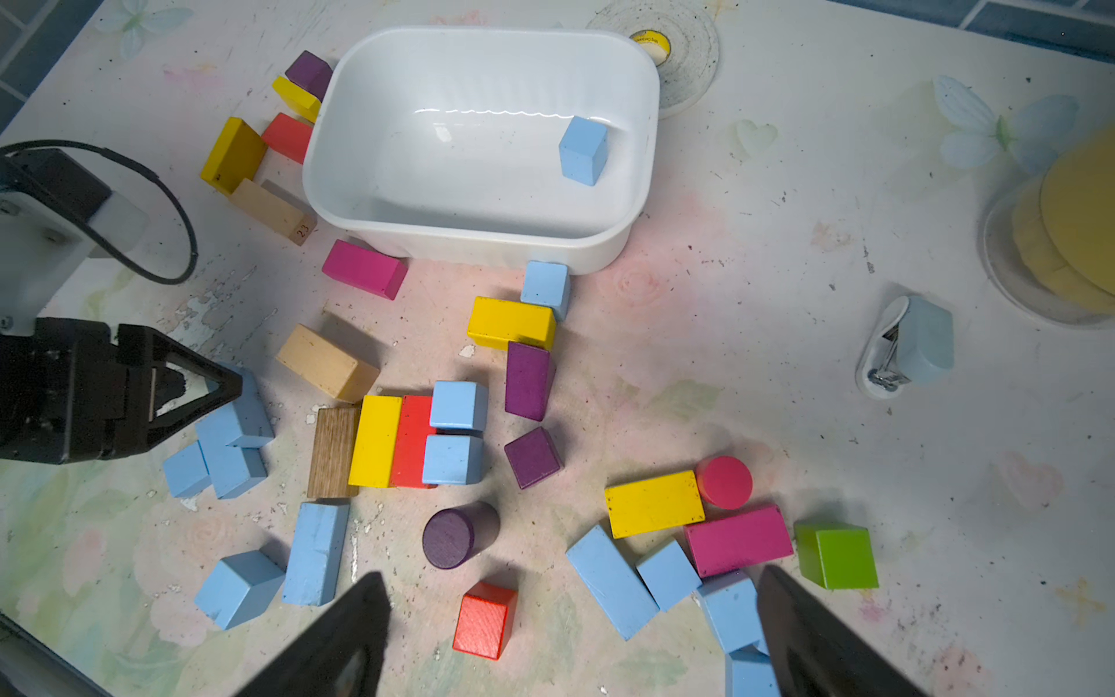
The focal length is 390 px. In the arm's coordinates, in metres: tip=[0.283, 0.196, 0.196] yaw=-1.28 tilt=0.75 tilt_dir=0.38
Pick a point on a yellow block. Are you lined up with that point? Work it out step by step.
Yellow block: pixel (652, 504)
Going straight down, the gripper lands at: (588, 521)
Error right in the image: about 0.042 m
Error up in the image: about 0.011 m
Image right, in the arm's axes = (cos(yaw), sin(yaw)) = (cos(-1.28), sin(-1.28)) = (0.287, -0.958)
Image up, in the arm's axes = (-sin(yaw), cos(yaw)) = (0.958, 0.287)
Move = error right * image right + error up * image up = 0.042 * (0.287, -0.958) + 0.011 * (0.958, 0.287) = (0.023, -0.037) m
Target = tip + move = (0.283, 0.196) + (0.023, -0.037) = (0.306, 0.159) m
Length of the move = sqrt(0.023^2 + (-0.037)^2) = 0.044 m
Lined up (within 0.02 m)? 0.044 >= 0.02, so no
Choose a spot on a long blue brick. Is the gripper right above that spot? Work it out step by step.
Long blue brick: pixel (621, 593)
Going straight down, the gripper lands at: (588, 521)
Error right in the image: about 0.020 m
Error up in the image: about -0.037 m
Image right, in the arm's axes = (cos(yaw), sin(yaw)) = (cos(-1.28), sin(-1.28)) = (0.287, -0.958)
Image up, in the arm's axes = (-sin(yaw), cos(yaw)) = (0.958, 0.287)
Move = error right * image right + error up * image up = 0.020 * (0.287, -0.958) + (-0.037) * (0.958, 0.287) = (-0.030, -0.030) m
Target = tip + move = (0.283, 0.196) + (-0.030, -0.030) = (0.253, 0.166) m
Length of the move = sqrt((-0.030)^2 + (-0.030)^2) = 0.042 m
Lined up (within 0.02 m)? 0.042 >= 0.02, so no
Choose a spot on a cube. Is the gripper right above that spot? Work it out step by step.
Cube: pixel (238, 591)
Going straight down, the gripper lands at: (588, 521)
Error right in the image: about -0.225 m
Error up in the image: about -0.040 m
Image right, in the arm's axes = (cos(yaw), sin(yaw)) = (cos(-1.28), sin(-1.28)) = (0.287, -0.958)
Image up, in the arm's axes = (-sin(yaw), cos(yaw)) = (0.958, 0.287)
Move = error right * image right + error up * image up = -0.225 * (0.287, -0.958) + (-0.040) * (0.958, 0.287) = (-0.103, 0.204) m
Target = tip + move = (0.283, 0.196) + (-0.103, 0.204) = (0.180, 0.400) m
Length of the move = sqrt((-0.103)^2 + 0.204^2) = 0.229 m
Lined up (within 0.02 m)? 0.229 >= 0.02, so no
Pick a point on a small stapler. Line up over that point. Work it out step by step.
Small stapler: pixel (907, 354)
Going straight down, the gripper lands at: (588, 521)
Error right in the image: about 0.196 m
Error up in the image: about 0.094 m
Image right, in the arm's axes = (cos(yaw), sin(yaw)) = (cos(-1.28), sin(-1.28)) = (0.287, -0.958)
Image up, in the arm's axes = (-sin(yaw), cos(yaw)) = (0.958, 0.287)
Move = error right * image right + error up * image up = 0.196 * (0.287, -0.958) + 0.094 * (0.958, 0.287) = (0.146, -0.161) m
Target = tip + move = (0.283, 0.196) + (0.146, -0.161) = (0.429, 0.035) m
Length of the move = sqrt(0.146^2 + (-0.161)^2) = 0.217 m
Lined up already (within 0.02 m)? 0.217 >= 0.02, so no
